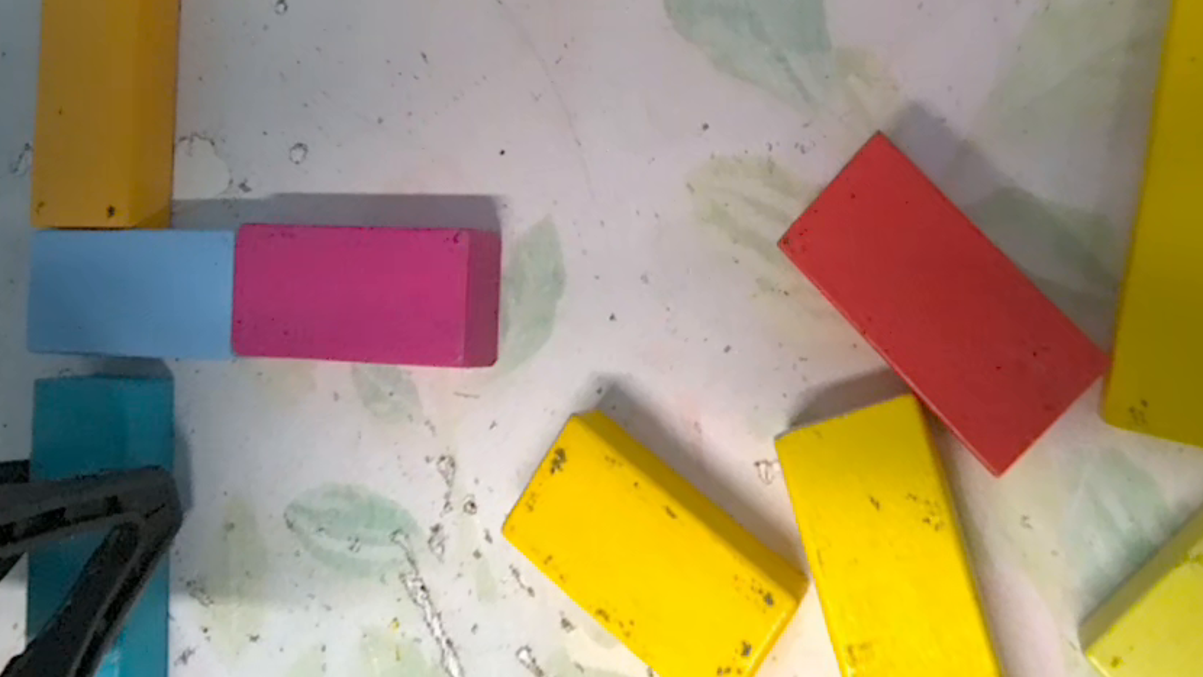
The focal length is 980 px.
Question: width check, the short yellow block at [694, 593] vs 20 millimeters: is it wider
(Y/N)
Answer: Y

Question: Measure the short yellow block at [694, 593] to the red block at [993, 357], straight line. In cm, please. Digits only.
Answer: 7.4

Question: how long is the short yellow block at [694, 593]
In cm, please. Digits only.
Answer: 5.8

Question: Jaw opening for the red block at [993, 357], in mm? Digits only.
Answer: 29

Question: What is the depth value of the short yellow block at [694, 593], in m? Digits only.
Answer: 0.198

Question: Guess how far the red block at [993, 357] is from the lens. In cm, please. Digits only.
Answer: 18.5

